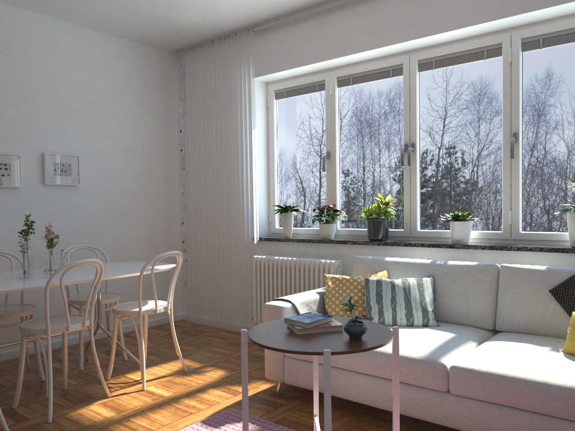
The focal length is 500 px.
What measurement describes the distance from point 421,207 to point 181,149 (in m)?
2.74

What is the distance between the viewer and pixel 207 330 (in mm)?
4950

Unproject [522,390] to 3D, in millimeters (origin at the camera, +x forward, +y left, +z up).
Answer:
(2225, -1050, -743)

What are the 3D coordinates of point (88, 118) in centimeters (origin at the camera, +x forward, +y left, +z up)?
(462, 185, 98)

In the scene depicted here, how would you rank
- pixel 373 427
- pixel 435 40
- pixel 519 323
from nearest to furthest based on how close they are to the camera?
pixel 373 427, pixel 519 323, pixel 435 40

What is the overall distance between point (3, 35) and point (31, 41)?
219 millimetres

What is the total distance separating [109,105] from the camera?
479 cm

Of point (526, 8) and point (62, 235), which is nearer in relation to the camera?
point (526, 8)

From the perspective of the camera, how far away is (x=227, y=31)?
4756 millimetres

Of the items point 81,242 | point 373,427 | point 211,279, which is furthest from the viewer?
point 211,279

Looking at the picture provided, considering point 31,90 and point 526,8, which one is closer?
point 526,8

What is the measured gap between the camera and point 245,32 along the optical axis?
464cm

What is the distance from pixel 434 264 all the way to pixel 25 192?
3.35 meters

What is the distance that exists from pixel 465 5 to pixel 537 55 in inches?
23.8

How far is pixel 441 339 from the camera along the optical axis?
109 inches

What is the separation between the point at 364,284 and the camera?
337 centimetres

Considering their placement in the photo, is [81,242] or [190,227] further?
[190,227]

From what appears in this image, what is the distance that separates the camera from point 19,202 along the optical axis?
4157 millimetres

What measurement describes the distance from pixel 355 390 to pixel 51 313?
2926 millimetres

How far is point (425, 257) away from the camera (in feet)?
12.1

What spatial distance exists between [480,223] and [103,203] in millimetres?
3364

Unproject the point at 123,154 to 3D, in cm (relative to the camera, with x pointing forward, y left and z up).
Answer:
(491, 162, 69)

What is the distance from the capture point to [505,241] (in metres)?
3.56
